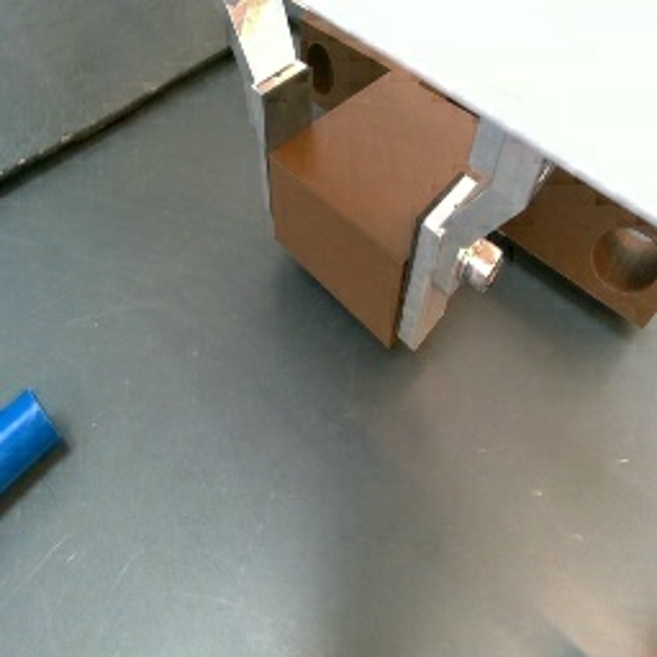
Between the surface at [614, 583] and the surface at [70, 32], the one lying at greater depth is the surface at [70, 32].
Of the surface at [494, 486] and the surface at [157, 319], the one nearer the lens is the surface at [494, 486].
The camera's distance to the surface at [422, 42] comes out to 7.2 cm.
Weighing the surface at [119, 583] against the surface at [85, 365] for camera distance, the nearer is the surface at [119, 583].
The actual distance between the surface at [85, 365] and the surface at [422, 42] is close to 13.4 cm.
